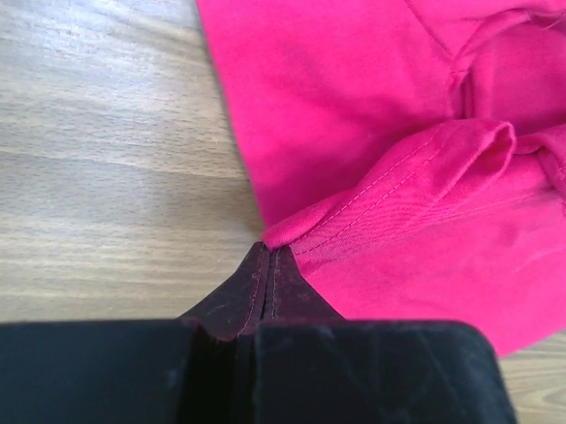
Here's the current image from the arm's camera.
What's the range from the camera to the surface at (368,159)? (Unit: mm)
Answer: The surface at (368,159) is at a depth of 170 millimeters.
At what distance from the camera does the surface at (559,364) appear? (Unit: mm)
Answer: Seen from the camera, the surface at (559,364) lies at a depth of 265 millimeters.
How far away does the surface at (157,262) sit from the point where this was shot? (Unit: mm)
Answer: The surface at (157,262) is at a depth of 179 millimeters.
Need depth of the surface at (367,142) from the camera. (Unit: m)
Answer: From the viewpoint of this photo, the surface at (367,142) is 0.168 meters away.
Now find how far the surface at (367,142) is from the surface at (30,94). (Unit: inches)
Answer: The Euclidean distance from the surface at (30,94) to the surface at (367,142) measures 5.4 inches.
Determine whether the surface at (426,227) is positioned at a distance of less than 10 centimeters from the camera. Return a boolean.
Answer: False
